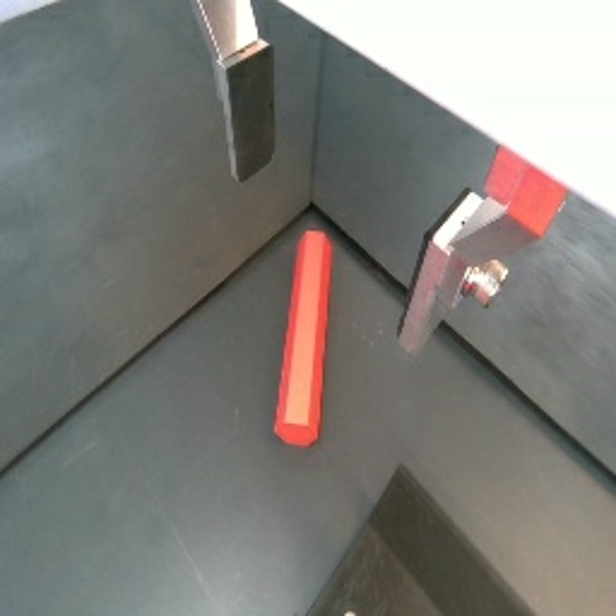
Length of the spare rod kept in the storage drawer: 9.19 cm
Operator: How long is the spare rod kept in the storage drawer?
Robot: The spare rod in the storage drawer is 9.19 cm long.
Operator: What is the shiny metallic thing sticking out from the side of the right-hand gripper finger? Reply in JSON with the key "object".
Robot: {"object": "metal screw or bolt"}
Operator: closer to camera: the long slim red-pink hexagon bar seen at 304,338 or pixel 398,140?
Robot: long slim red-pink hexagon bar seen at 304,338
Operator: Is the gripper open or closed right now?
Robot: The gripper is open, with a wide gap between its two fingers.
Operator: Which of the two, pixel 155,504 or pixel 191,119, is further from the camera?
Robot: pixel 191,119
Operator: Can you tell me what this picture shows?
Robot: A robot gripper's two fingers hang over a dark grey bin with a reddish six-sided bar lying near its corner.
